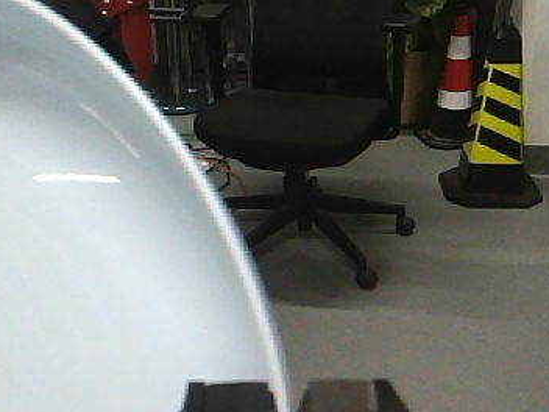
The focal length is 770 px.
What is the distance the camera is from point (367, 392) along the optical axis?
0.355 feet

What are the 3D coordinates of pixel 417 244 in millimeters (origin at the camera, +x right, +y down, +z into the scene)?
(451, 119, 2412)

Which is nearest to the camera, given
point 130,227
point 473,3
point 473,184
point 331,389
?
point 331,389

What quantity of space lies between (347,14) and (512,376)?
1126 millimetres

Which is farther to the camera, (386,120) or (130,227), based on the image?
(386,120)

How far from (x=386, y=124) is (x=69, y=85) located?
208.7 centimetres

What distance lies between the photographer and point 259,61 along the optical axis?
240.6 cm

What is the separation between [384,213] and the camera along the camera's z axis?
96.60 inches

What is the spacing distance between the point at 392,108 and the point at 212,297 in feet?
6.93

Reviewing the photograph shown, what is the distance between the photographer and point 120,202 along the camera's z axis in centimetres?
16.3

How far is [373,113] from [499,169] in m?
0.77

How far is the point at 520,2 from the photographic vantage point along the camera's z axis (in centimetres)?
303.0

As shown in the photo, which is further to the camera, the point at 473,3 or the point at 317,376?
the point at 473,3

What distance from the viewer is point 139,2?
2475 mm

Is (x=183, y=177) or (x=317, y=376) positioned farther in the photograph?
(x=317, y=376)

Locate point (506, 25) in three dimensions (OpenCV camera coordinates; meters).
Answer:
(0.770, -0.599, 2.569)

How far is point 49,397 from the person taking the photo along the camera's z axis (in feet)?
0.53

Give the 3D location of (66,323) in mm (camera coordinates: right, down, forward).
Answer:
(-44, 25, 164)

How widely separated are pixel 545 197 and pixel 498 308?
84.7 centimetres

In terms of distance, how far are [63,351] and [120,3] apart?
7.557 feet

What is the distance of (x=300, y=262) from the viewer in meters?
2.30

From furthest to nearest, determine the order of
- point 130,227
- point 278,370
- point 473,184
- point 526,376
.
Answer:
point 473,184 → point 526,376 → point 130,227 → point 278,370

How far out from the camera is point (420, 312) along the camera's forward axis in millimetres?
2033
